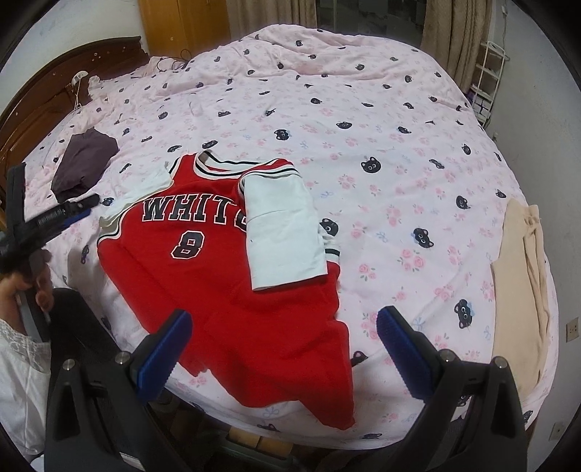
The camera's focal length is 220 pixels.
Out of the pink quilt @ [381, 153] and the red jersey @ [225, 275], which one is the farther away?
The pink quilt.
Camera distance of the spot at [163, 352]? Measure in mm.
Approximately 77mm.
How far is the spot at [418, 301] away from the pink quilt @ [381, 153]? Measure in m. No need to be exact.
Approximately 0.27m.
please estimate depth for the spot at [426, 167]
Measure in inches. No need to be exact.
Approximately 13in.
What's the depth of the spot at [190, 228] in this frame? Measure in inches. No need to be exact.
Approximately 10in.
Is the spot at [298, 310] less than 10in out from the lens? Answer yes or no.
Yes.
